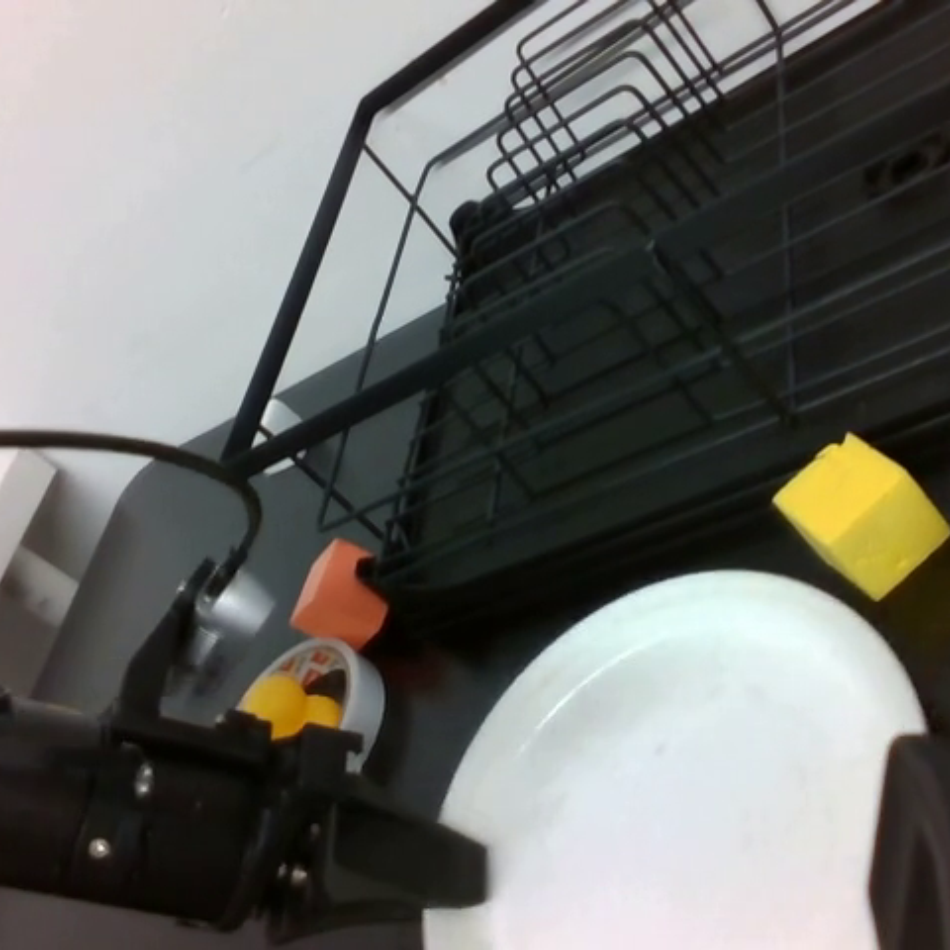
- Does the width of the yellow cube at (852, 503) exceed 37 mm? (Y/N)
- Y
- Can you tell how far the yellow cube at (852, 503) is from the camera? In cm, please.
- About 39.5 cm.
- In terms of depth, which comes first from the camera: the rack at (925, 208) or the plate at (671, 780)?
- That's the plate.
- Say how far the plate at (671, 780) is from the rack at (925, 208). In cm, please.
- Around 26.4 cm.
